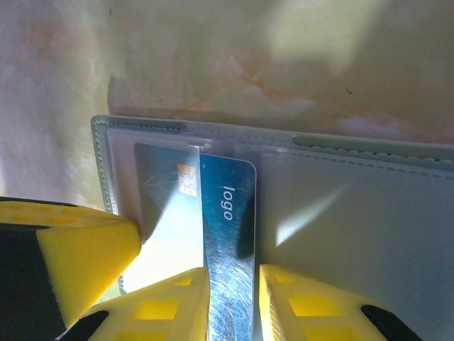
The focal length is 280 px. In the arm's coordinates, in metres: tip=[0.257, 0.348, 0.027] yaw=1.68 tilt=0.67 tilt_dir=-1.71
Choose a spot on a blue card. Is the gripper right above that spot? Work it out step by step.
Blue card: at (228, 213)
Going straight down, the gripper lands at: (253, 262)
Error right in the image ≈ -0.009 m
Error up in the image ≈ 0.017 m
Image right, in the arm's axes = (cos(yaw), sin(yaw)) = (cos(1.68), sin(1.68)) = (-0.109, 0.994)
Image up, in the arm's axes = (-sin(yaw), cos(yaw)) = (-0.994, -0.109)
Move = error right × image right + error up × image up = -0.009 × (-0.109, 0.994) + 0.017 × (-0.994, -0.109) = (-0.016, -0.011) m
New position = tip + move = (0.257, 0.348) + (-0.016, -0.011) = (0.241, 0.337) m
Length of the move = √((-0.016)² + (-0.011)²) = 0.019 m
Lined up (within 0.02 m)? 0.019 < 0.02, so yes
